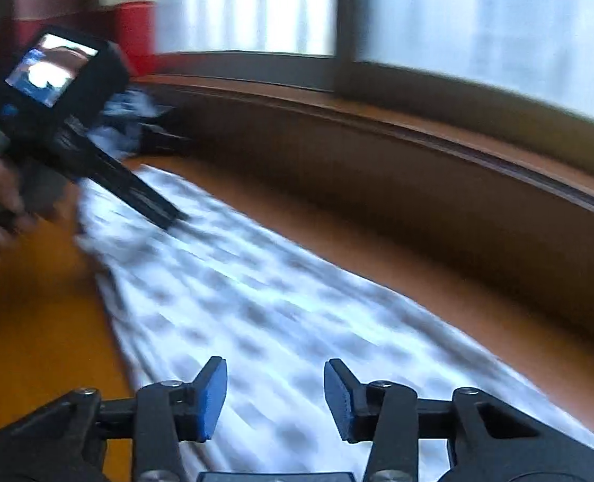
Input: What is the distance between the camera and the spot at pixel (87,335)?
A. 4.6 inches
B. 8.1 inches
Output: B.
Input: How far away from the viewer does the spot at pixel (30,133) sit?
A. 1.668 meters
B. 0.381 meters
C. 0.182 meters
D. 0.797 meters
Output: C.
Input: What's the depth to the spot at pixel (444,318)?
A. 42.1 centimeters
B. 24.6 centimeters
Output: B.
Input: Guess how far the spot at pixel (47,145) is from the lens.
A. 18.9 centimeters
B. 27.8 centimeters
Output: A.
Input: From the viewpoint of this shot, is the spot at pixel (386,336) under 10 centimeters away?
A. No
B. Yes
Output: A.
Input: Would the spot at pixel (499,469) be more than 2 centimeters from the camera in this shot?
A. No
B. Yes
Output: B.
